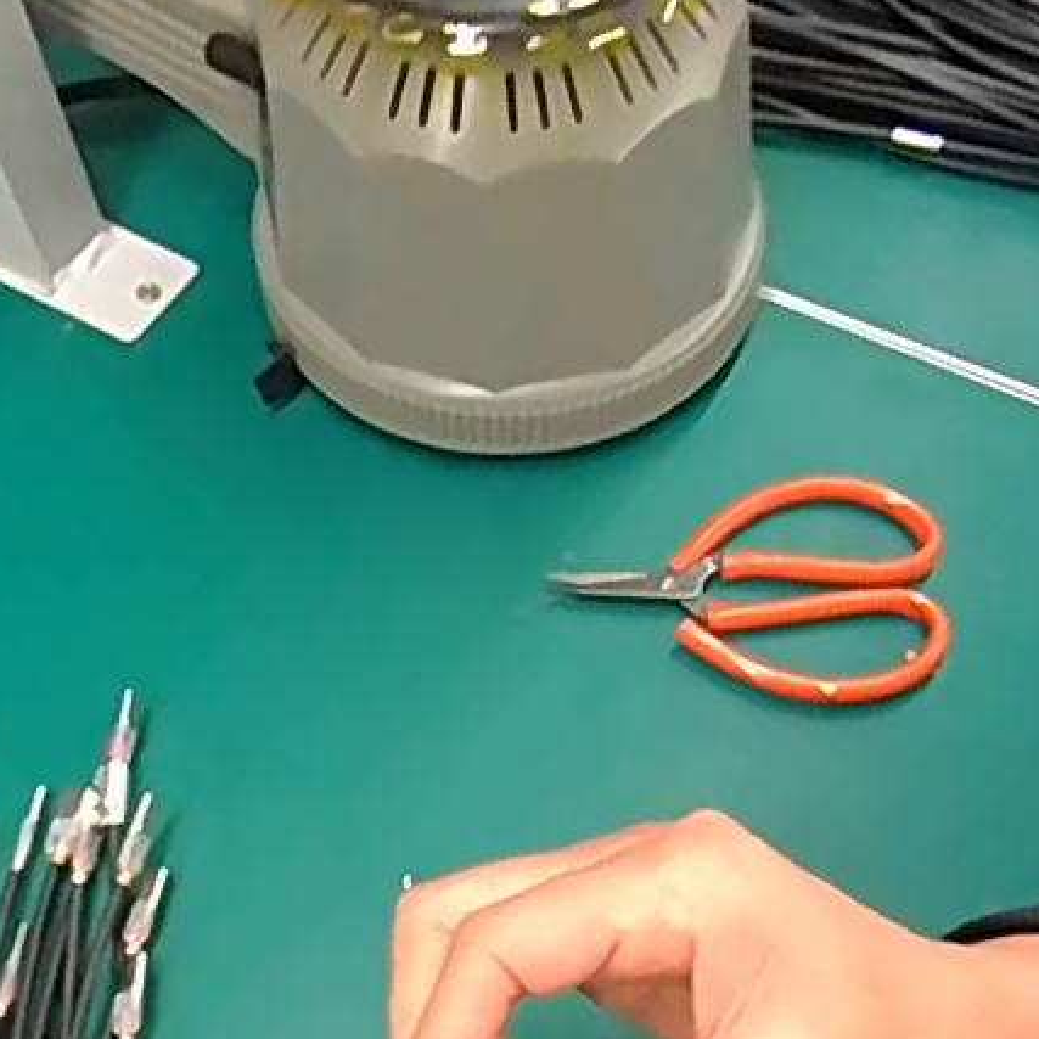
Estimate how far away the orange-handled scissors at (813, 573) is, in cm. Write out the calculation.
Opposite edges: (548, 575), (933, 573)
True span across the view ≈ 11.5 cm
Span in the image = √((933 − 548)² + (575 − 573)²) = 385 px
Focal length ≈ 1410 px
Depth = focal length × true span ÷ span in the image = 1410 × 11.5 ÷ 385 = 42.1 cm
